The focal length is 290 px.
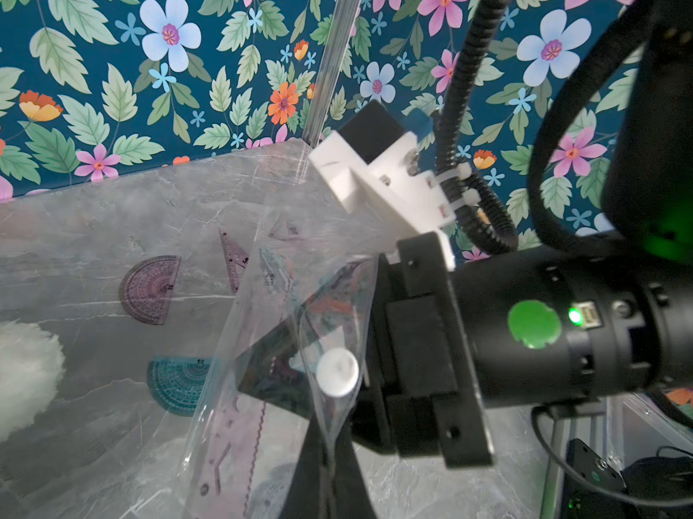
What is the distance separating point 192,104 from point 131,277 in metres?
0.307

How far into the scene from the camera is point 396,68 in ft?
1.983

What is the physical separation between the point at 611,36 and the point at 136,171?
1.958 feet

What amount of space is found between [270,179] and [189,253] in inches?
9.13

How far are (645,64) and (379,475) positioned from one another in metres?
0.362

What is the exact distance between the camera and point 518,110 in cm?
52.1

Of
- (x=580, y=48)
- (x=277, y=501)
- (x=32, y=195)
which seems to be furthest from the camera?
(x=580, y=48)

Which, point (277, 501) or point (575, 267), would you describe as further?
point (277, 501)

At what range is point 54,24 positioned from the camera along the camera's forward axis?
0.313 meters

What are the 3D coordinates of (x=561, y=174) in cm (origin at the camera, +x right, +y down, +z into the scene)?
(37.1, -13.9, 52.4)

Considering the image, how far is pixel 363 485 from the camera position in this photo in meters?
0.065

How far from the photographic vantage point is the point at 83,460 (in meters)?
0.235

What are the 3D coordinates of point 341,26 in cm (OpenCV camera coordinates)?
(-1.3, -45.9, 61.1)

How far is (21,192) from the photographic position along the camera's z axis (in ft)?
1.236

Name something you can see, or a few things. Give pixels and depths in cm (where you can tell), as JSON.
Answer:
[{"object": "white round snap button", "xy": [338, 372]}, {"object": "worktop", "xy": [43, 234], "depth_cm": 34.1}, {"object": "translucent pink straight ruler", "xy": [240, 444]}, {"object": "clear plastic pouch", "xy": [312, 292]}]

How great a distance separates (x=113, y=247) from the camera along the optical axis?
0.365 m

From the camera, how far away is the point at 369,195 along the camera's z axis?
0.150m

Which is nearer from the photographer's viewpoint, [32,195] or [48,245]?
[48,245]
